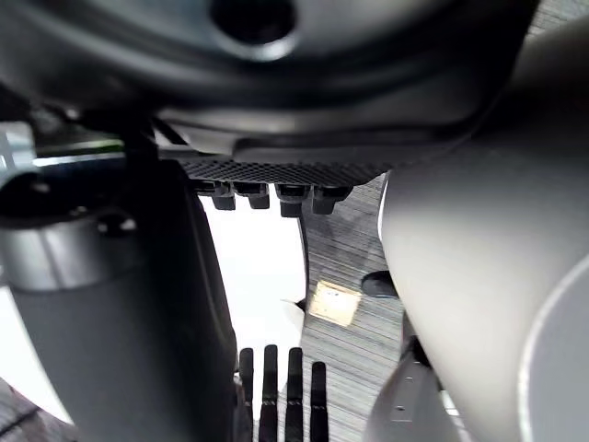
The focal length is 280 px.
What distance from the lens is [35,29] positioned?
3.9cm

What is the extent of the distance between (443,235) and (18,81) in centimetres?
10.3

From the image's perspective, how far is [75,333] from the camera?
2.06 inches

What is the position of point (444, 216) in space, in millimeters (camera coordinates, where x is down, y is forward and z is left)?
(-2, 85, -45)

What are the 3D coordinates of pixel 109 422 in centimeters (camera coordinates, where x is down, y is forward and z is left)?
(4.5, 6.3, 4.3)

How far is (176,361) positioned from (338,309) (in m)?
0.821

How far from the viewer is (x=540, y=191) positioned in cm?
6.7

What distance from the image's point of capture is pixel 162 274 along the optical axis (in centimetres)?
5.8

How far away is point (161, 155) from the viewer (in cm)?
6.2

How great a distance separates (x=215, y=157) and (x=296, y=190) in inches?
2.02

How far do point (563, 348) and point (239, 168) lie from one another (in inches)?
3.50

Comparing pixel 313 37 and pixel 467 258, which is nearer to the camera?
pixel 313 37

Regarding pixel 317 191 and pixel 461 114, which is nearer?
pixel 461 114

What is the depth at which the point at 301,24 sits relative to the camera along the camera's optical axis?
0.042 m

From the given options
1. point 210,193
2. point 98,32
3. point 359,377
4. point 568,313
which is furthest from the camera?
point 359,377

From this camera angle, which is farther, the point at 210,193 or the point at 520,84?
the point at 210,193

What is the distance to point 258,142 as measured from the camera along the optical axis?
0.193 ft

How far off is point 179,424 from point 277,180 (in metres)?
0.070

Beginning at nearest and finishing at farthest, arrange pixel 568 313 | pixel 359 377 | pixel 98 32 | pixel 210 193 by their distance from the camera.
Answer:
pixel 98 32, pixel 568 313, pixel 210 193, pixel 359 377

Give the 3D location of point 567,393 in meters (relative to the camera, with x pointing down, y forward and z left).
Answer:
(0.039, 0.062, -0.062)

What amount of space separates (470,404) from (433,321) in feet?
0.083

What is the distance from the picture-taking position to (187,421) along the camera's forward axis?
0.071 m

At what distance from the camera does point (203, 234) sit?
7.2cm
